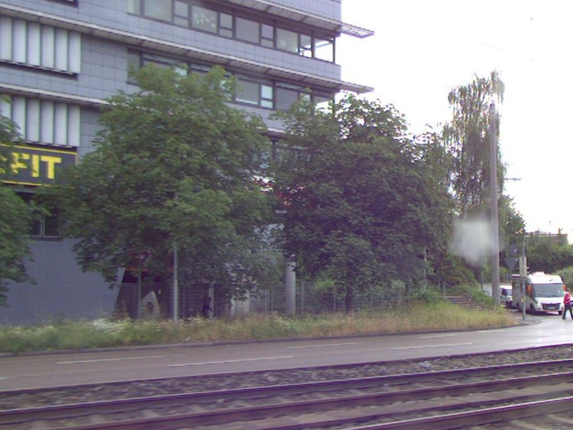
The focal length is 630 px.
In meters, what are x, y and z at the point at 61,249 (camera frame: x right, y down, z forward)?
(-11.45, 1.80, 33.92)

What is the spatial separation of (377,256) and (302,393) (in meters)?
17.2

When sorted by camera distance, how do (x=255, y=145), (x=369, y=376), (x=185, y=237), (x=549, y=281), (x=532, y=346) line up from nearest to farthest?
(x=369, y=376) → (x=532, y=346) → (x=185, y=237) → (x=255, y=145) → (x=549, y=281)

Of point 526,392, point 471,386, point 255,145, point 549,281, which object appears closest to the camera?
point 526,392

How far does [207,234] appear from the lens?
2214cm

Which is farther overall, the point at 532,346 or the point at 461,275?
the point at 461,275

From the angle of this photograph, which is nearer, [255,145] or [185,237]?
[185,237]

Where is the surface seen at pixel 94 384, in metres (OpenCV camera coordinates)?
(-2.70, 2.30, 9.06)

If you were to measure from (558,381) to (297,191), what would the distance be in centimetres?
2366

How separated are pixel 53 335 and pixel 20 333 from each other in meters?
0.86

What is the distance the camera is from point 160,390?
345 inches

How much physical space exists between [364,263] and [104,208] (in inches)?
390

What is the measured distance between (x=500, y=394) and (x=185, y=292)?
1137 inches

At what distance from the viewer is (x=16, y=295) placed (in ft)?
107

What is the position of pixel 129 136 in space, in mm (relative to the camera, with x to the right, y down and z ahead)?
(-5682, -2705, 24346)

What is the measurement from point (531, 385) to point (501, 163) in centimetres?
3988

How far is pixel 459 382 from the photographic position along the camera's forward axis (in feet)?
30.4

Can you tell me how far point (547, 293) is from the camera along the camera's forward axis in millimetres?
41770

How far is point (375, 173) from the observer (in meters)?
26.6

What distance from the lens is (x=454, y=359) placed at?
1189 cm

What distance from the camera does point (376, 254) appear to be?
2572cm

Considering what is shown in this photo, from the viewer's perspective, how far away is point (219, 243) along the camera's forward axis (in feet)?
71.8
